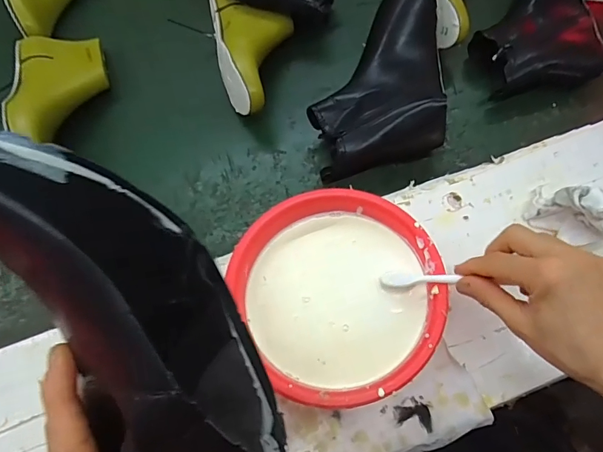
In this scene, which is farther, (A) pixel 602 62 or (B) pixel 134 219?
(A) pixel 602 62

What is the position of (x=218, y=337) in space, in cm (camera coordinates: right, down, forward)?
(-5.0, 6.9, 27.2)

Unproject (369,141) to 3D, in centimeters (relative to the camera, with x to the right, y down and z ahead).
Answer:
(8.2, -9.9, 50.3)

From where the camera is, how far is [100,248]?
0.969ft

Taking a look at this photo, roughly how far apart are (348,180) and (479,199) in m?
0.158

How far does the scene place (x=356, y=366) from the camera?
369 millimetres

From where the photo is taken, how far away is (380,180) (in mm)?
530

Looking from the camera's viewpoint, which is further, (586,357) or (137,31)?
(137,31)

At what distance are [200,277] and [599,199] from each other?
1.210 feet

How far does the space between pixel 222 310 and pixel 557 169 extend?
1.386 feet

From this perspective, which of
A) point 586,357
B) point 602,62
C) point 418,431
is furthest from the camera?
point 602,62

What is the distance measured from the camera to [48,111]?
1.917 feet

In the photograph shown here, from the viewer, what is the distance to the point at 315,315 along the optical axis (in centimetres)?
39.1

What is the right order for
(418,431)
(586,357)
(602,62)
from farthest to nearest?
1. (602,62)
2. (418,431)
3. (586,357)

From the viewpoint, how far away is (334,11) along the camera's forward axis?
68.8 cm

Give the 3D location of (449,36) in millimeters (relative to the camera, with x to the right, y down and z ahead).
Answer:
(200, -255, 565)

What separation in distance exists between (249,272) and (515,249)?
230mm

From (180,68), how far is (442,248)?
1.579 feet

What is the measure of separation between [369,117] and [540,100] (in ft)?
0.819

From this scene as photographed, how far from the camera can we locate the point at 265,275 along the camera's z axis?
413 mm

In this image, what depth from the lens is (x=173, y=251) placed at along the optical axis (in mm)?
278

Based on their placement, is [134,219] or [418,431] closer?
[134,219]

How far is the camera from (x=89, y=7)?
2.499 feet
